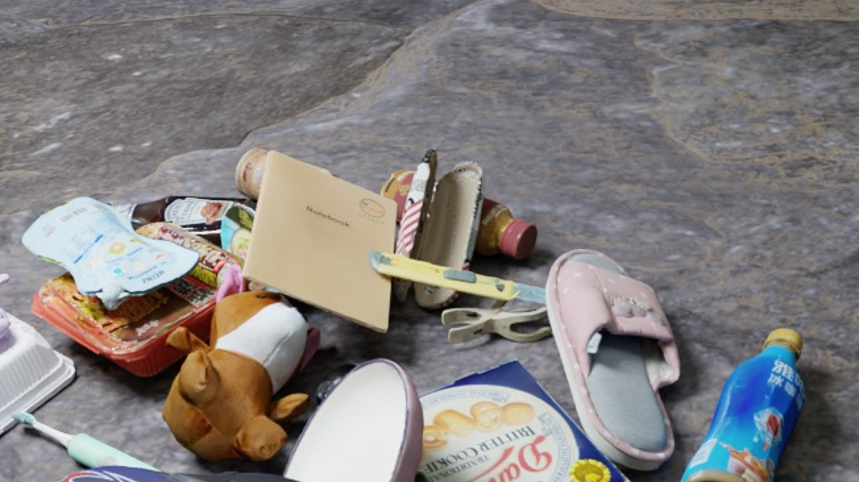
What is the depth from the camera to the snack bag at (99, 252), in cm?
120.1
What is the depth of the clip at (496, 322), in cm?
117.9
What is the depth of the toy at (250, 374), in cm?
110.6
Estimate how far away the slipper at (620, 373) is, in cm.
108.3
